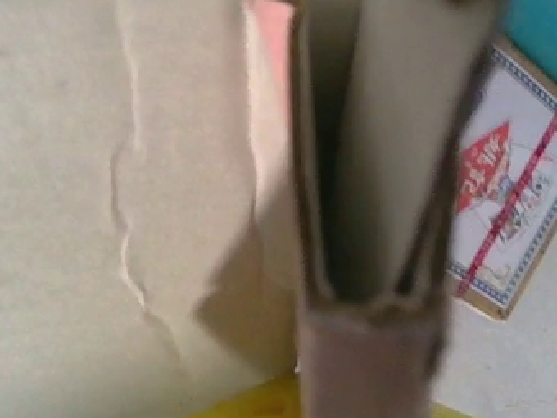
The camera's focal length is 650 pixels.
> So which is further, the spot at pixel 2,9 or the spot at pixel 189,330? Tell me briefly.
The spot at pixel 189,330 is farther.
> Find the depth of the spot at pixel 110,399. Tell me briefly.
I'd estimate 15.1 centimeters.
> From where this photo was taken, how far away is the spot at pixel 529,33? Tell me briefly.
14.5 centimeters, roughly.
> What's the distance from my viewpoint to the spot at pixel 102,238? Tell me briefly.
It's 14.3 centimeters away.
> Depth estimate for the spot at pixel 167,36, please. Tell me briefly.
Somewhere near 13.7 centimeters.
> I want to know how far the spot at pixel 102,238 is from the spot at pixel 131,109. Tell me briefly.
Roughly 2.9 centimeters.
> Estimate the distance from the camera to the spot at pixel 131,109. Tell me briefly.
Its depth is about 13.9 centimeters.
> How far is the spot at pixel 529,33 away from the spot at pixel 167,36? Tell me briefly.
I get 8.3 centimeters.
